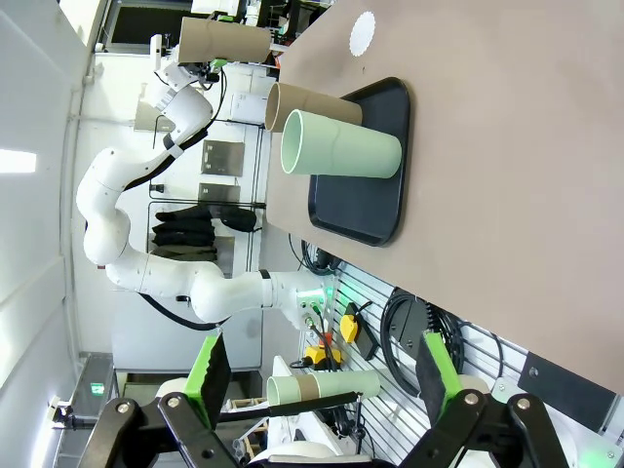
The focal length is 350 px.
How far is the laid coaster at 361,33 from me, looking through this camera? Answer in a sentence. It's about 0.60 m away.
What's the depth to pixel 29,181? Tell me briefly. Looks like 2.46 m.
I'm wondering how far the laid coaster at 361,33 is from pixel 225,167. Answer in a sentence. It comes to 3.88 m.
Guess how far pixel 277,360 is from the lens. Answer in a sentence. It's 1.29 m away.
